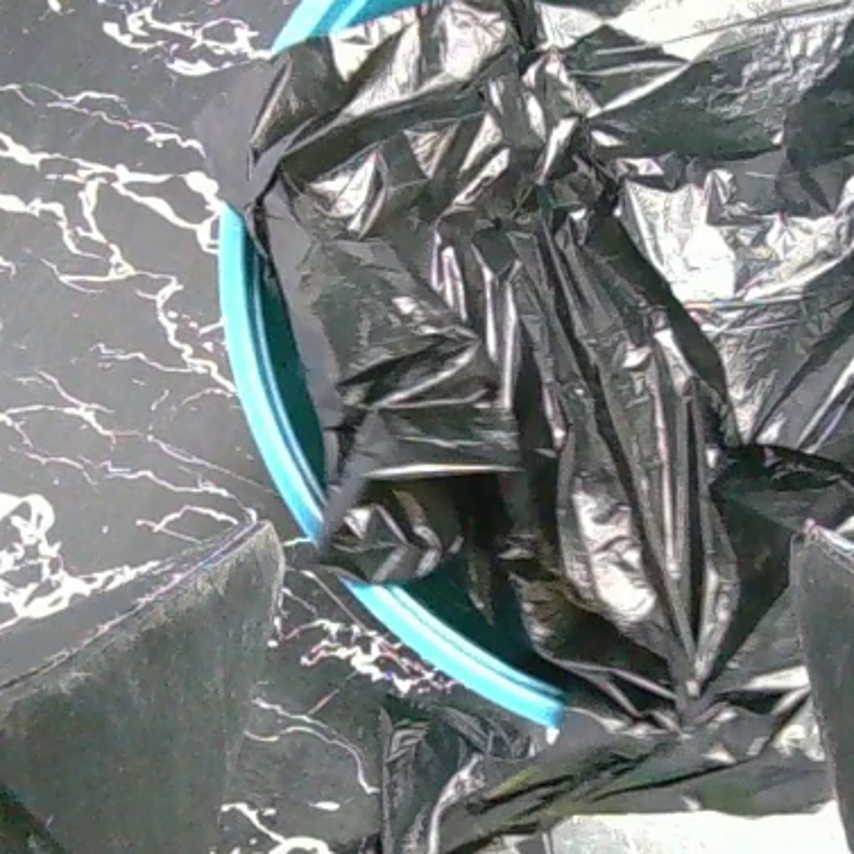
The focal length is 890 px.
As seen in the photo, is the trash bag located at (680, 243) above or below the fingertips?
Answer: above
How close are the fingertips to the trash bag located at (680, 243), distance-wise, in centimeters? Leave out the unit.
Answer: 10.0
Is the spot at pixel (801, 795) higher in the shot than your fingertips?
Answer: no
